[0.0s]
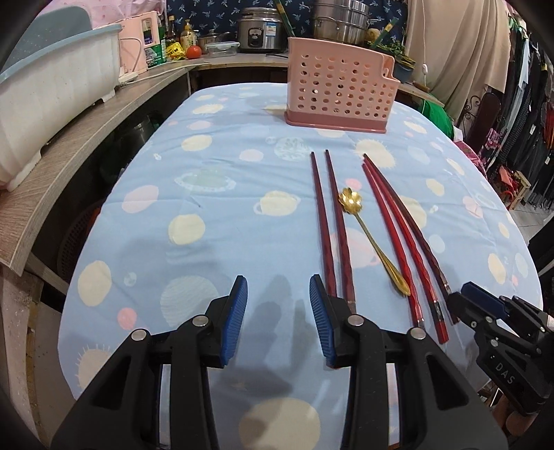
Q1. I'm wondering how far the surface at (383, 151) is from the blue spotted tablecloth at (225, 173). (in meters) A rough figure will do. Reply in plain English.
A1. A string stretched from the blue spotted tablecloth at (225, 173) to the surface at (383, 151) would measure 0.23 m.

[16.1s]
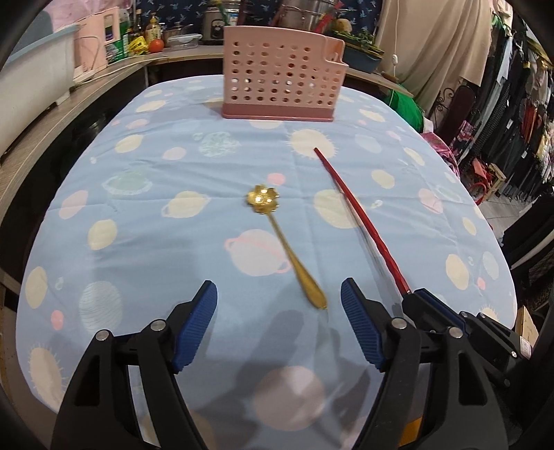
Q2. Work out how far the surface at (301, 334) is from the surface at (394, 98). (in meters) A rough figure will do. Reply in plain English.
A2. Going straight from the surface at (301, 334) to the surface at (394, 98) covers 1.15 m.

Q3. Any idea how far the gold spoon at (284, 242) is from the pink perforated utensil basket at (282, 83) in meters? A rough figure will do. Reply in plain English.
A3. Measured in 3D, the distance from the gold spoon at (284, 242) to the pink perforated utensil basket at (282, 83) is 0.23 m.

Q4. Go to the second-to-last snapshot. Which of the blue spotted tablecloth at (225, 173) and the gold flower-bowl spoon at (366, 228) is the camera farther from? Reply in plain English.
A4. Of the blue spotted tablecloth at (225, 173) and the gold flower-bowl spoon at (366, 228), the one farther from the camera is the blue spotted tablecloth.

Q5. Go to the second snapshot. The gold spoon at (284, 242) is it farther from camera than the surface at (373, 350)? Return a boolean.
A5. true

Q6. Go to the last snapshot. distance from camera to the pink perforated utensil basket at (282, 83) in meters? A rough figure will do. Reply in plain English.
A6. The pink perforated utensil basket at (282, 83) appears at a camera distance of 0.25 m.

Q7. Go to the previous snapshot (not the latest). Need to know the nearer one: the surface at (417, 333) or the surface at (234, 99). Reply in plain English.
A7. Out of the surface at (417, 333) and the surface at (234, 99), closest to the camera is the surface at (417, 333).

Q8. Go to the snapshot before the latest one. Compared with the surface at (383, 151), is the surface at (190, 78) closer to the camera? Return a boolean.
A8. false

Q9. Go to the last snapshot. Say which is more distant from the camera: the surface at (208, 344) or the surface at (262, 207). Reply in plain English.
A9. Ranking the surface at (208, 344) and the surface at (262, 207) by depth, the farther comes out as the surface at (262, 207).

